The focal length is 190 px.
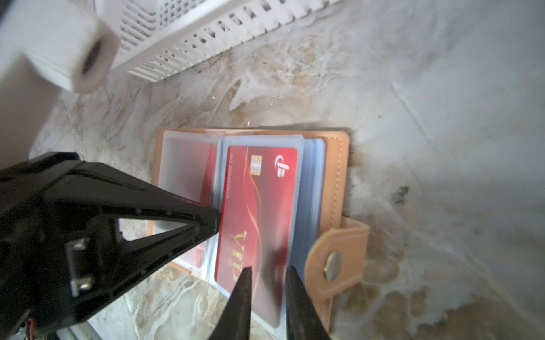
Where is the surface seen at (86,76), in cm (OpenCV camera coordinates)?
(-7.5, -3.6, 7.8)

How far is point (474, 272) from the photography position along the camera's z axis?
76mm

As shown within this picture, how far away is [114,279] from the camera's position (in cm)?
9.7

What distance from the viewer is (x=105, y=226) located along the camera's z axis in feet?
0.300

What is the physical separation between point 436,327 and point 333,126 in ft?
0.310

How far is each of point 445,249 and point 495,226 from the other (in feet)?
0.060

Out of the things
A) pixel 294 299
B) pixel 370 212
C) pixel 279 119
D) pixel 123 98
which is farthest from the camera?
pixel 123 98

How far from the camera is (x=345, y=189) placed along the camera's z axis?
0.100 meters

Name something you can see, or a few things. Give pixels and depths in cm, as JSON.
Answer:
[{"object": "red VIP credit card", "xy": [259, 200], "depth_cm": 11.0}, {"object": "white slotted basket", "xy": [206, 38], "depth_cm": 12.1}, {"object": "tan card holder", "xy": [336, 176], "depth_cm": 9.7}]

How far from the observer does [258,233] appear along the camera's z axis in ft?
0.356

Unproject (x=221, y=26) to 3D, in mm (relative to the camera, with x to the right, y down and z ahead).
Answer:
(-28, -78, 112)

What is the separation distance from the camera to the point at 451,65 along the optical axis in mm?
82

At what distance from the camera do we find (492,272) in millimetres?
74

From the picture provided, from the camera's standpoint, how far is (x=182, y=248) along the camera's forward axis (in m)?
0.117

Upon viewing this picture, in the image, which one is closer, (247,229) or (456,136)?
(456,136)

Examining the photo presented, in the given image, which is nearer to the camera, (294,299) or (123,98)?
(294,299)

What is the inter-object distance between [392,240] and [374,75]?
0.076 m

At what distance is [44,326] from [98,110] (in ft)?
0.785
